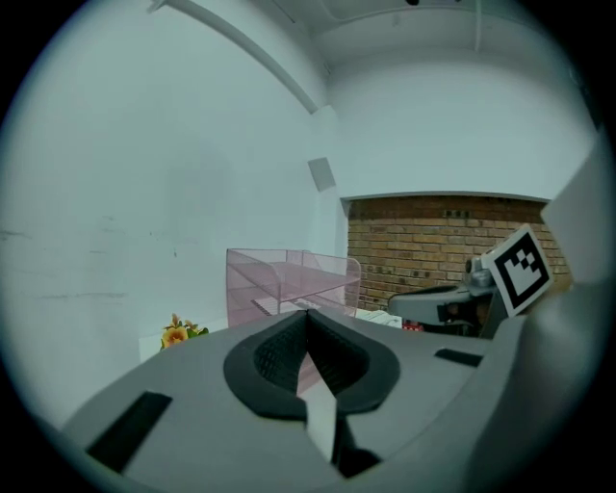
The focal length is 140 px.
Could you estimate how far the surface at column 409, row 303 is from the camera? 129 millimetres
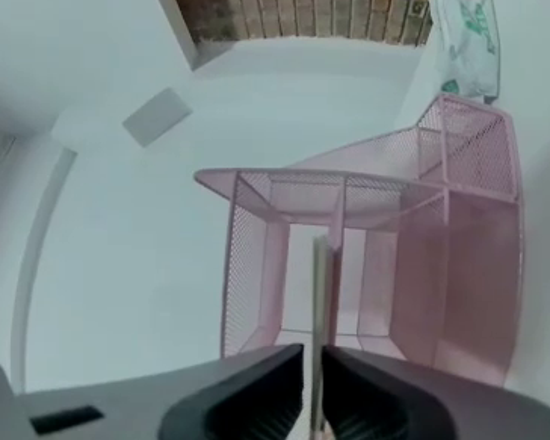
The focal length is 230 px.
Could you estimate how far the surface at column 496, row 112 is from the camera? 132 millimetres
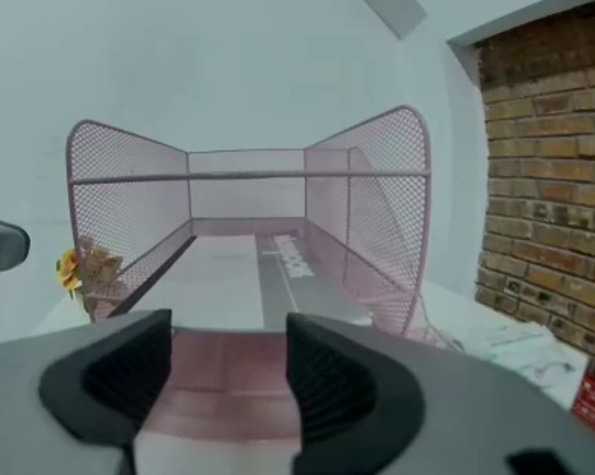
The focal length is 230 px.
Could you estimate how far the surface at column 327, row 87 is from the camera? 538 millimetres
